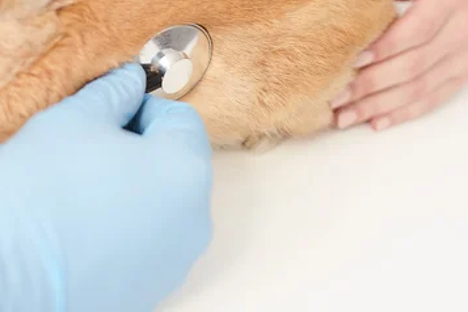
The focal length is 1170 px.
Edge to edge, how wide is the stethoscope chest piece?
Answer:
4.2 centimetres
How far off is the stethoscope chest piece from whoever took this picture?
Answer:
59.7 centimetres
